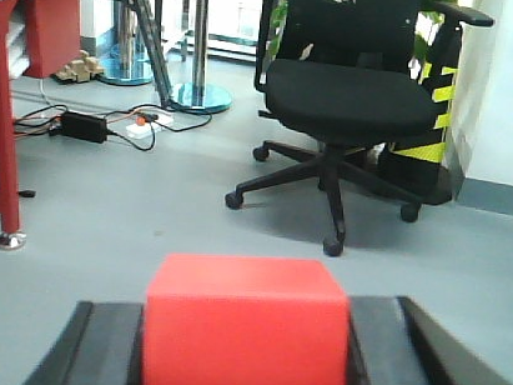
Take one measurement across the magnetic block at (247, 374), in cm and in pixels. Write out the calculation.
True span ≈ 3.4 cm
Endpoints: (142, 370), (345, 378)
Span in the image = √((345 - 142)² + (378 - 370)²) = 203 px
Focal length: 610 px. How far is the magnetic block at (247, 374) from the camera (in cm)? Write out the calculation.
Depth = focal length × true span / span in the image = 610 × 3.4 / 203 = 10.2 cm
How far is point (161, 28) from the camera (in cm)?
298.8
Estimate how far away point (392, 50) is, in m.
2.162
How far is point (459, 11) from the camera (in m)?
1.767
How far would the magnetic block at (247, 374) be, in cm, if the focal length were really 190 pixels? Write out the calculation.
Depth = focal length × true span / span in the image = 190 × 3.4 / 203 = 3.2 cm
